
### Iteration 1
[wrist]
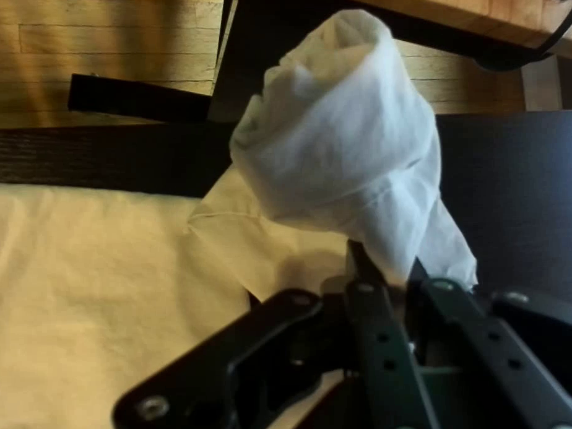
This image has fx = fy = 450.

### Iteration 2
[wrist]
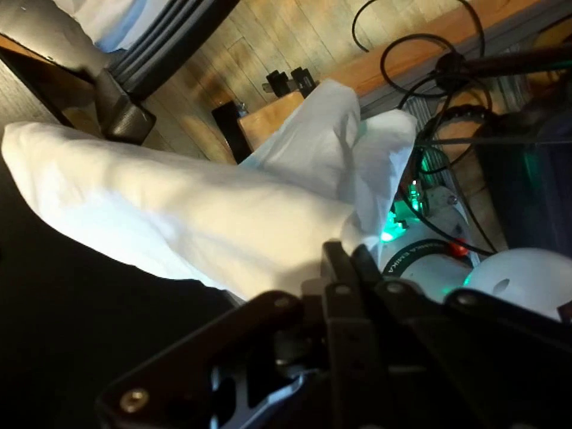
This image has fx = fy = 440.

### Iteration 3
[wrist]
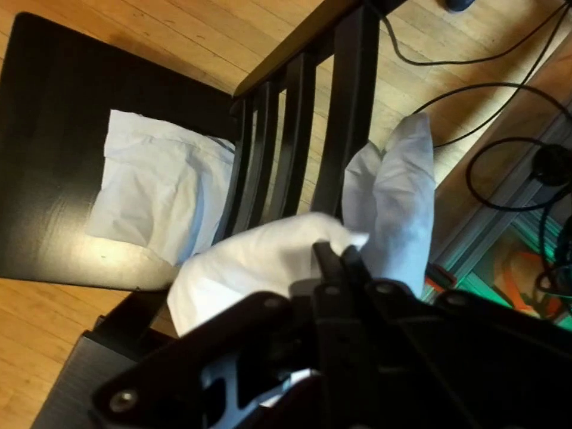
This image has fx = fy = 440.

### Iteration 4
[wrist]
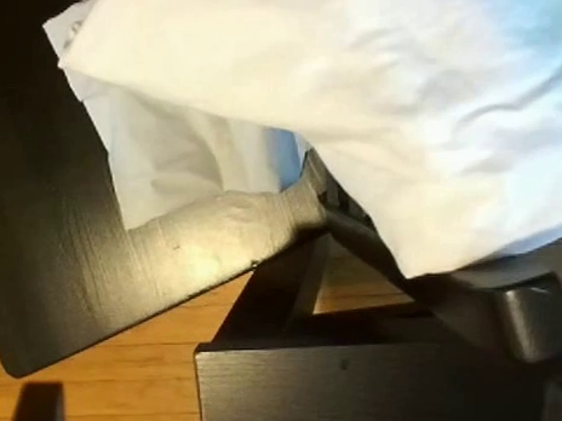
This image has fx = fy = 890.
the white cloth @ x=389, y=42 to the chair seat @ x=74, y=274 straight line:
68 centimetres
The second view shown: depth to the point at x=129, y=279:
66 centimetres
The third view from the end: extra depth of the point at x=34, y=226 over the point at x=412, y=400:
52 centimetres
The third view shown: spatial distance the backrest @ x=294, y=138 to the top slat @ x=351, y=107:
12 centimetres
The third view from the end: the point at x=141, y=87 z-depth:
39 centimetres
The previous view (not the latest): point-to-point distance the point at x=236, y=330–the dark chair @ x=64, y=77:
85 centimetres
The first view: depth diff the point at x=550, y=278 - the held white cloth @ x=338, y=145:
26 centimetres
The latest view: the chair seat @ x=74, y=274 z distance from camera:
100 centimetres
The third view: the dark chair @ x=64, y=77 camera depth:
80 centimetres
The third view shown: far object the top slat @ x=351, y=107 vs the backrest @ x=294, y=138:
The backrest
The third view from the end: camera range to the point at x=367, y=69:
69 centimetres
